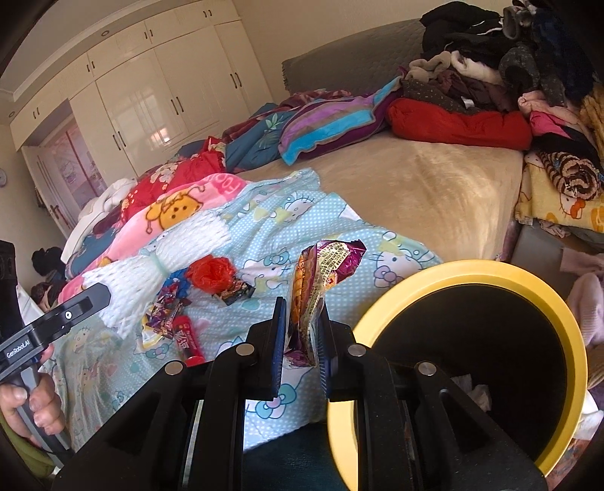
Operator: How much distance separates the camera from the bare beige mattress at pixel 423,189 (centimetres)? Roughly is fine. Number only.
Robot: 40
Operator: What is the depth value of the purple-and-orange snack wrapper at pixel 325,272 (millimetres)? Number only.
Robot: 112
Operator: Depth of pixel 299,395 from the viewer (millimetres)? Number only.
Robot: 212
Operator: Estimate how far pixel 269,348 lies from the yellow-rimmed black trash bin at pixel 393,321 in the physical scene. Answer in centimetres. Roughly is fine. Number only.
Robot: 17
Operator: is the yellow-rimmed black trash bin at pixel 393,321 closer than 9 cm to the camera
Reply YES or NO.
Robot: NO
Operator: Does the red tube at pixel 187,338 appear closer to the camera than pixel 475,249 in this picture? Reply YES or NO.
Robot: YES
